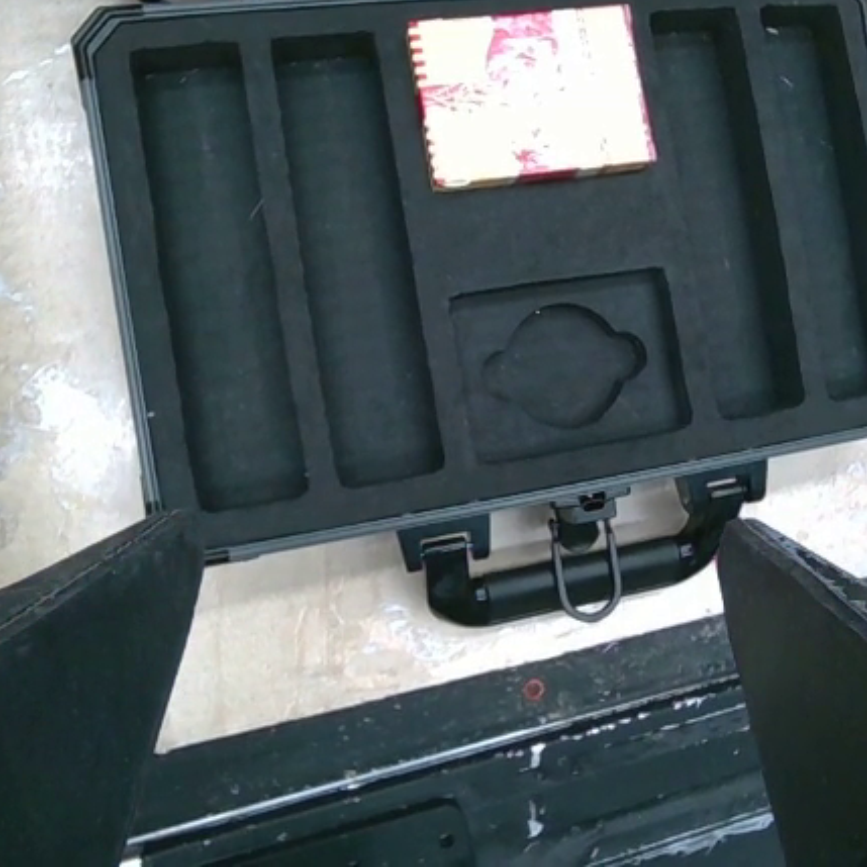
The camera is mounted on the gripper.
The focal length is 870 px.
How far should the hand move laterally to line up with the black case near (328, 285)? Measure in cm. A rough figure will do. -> 6 cm left
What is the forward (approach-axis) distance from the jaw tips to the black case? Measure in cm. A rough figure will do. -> 18 cm
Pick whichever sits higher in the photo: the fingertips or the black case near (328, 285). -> the black case near (328, 285)
